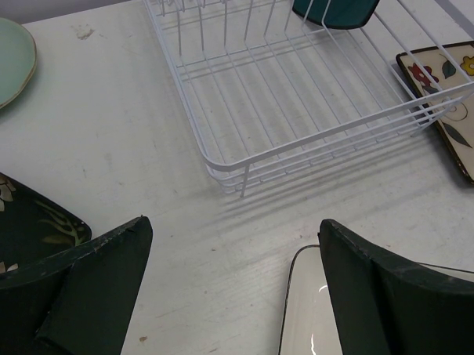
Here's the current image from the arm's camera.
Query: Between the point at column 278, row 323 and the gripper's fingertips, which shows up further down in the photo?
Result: The point at column 278, row 323.
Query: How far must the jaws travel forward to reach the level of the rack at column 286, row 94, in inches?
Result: 11.1 inches.
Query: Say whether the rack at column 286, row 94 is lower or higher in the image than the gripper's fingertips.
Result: Higher.
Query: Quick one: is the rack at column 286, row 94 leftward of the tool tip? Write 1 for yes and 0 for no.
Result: 0
